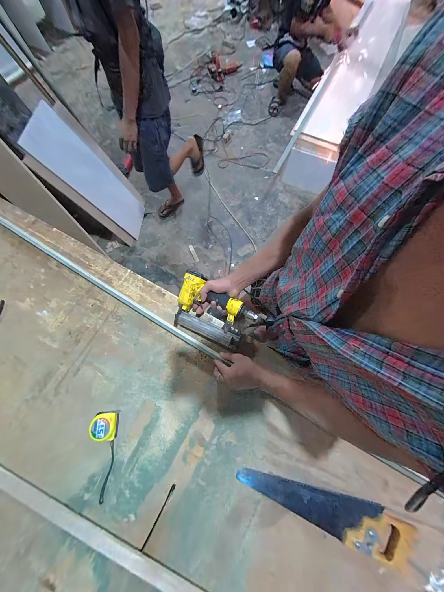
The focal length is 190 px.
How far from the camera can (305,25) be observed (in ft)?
4.93

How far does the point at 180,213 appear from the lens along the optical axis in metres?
1.70

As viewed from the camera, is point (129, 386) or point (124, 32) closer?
point (129, 386)

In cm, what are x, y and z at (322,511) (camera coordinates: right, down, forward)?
(24.5, 52.2, 46.3)

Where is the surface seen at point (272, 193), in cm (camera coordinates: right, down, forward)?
(45.7, -92.8, 172.7)

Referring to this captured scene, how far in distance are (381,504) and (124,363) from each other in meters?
0.77

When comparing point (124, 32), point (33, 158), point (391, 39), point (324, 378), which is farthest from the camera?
point (391, 39)

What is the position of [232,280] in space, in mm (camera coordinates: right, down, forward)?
(29, -43, 534)

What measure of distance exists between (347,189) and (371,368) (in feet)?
0.64

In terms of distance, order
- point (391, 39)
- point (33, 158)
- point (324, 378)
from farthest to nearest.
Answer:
point (391, 39) > point (33, 158) > point (324, 378)

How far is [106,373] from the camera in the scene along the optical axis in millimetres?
569

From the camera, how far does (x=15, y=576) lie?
0.45 metres

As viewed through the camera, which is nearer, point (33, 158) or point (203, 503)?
point (203, 503)

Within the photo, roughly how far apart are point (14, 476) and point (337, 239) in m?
0.89

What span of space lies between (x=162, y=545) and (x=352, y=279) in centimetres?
71.9

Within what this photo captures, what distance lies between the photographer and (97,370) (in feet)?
1.87

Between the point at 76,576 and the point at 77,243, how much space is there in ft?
2.92

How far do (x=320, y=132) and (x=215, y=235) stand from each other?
1133 mm

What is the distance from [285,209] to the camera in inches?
65.74

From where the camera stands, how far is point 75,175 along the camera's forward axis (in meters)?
1.21

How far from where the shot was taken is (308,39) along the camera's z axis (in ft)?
5.21

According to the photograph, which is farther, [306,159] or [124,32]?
[306,159]

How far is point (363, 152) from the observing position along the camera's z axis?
20.6 cm
